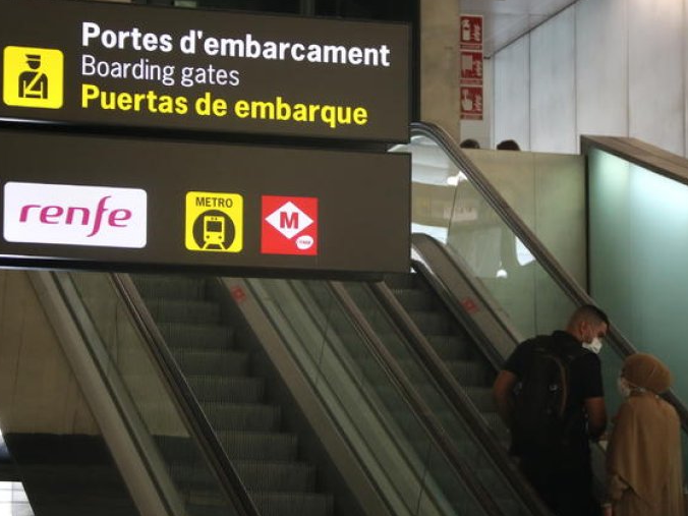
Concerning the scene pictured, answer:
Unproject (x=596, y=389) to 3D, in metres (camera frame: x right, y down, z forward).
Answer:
(1.27, 0.66, 9.81)

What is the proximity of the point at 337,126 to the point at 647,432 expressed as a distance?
317cm

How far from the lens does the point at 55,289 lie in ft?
38.4

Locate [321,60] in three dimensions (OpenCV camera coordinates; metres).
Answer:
(-0.08, -0.67, 6.62)

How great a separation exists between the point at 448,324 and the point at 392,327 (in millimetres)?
1931

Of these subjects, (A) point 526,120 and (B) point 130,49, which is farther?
(A) point 526,120

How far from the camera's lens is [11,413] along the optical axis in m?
12.7

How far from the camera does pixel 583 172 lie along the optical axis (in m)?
15.4

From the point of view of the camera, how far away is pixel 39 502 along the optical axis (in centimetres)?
1180

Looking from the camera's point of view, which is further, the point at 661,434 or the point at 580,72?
the point at 580,72

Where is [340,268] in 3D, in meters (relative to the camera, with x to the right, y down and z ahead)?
(-0.01, 0.03, 6.52)

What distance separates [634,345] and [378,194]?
640 cm

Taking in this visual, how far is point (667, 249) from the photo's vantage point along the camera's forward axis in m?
12.9

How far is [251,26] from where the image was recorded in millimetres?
6608

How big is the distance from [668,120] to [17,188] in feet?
44.3

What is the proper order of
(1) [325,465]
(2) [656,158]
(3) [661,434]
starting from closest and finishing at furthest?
(3) [661,434], (1) [325,465], (2) [656,158]

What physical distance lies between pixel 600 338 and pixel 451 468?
3.88 ft

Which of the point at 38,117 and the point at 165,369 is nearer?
the point at 38,117

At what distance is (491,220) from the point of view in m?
13.1

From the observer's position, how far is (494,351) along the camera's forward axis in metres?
12.2

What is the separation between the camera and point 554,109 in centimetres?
2214

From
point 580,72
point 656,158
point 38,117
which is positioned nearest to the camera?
point 38,117

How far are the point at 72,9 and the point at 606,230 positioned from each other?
8855mm
